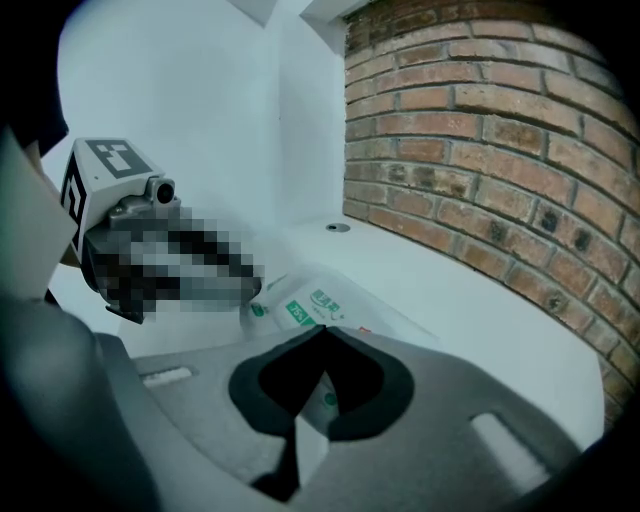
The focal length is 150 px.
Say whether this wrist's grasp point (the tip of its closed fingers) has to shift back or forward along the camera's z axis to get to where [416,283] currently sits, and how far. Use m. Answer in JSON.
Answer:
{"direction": "forward", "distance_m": 0.125}

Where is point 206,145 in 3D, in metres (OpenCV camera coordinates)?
(-0.279, -0.259, 0.264)

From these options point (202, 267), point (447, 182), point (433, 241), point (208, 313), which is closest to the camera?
point (202, 267)

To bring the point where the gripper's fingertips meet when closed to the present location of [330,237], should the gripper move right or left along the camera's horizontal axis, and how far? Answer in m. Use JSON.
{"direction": "right", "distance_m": 0.027}

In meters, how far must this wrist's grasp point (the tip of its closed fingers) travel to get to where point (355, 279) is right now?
0.154

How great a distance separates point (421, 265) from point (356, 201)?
11.00 inches

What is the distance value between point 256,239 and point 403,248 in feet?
1.201

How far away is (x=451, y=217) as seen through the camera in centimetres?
25.2

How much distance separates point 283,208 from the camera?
42.3cm

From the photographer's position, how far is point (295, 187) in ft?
1.351

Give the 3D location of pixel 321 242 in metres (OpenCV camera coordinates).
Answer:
(-0.002, -0.025, 0.353)

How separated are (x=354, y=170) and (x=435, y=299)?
1.311 feet

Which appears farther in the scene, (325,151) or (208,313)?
(325,151)

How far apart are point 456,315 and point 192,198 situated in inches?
22.94

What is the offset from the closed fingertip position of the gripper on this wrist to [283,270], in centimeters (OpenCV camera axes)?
(-6.4, -2.1, 16.4)

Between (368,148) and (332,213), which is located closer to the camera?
(368,148)

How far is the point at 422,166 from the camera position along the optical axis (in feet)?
0.870

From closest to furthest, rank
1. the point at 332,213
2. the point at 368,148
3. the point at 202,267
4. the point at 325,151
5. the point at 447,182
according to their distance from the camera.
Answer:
the point at 202,267 → the point at 447,182 → the point at 368,148 → the point at 325,151 → the point at 332,213

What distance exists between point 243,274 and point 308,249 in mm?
219

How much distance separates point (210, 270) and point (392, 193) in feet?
1.303

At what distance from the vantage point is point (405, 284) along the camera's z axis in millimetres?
231

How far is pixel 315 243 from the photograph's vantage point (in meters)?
0.349

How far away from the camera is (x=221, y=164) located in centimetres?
29.9

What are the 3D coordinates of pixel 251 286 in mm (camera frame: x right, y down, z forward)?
(-58, 27, 115)

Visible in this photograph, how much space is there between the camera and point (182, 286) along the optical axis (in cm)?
8.0

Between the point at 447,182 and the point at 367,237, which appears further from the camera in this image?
the point at 367,237

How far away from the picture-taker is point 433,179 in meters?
0.257
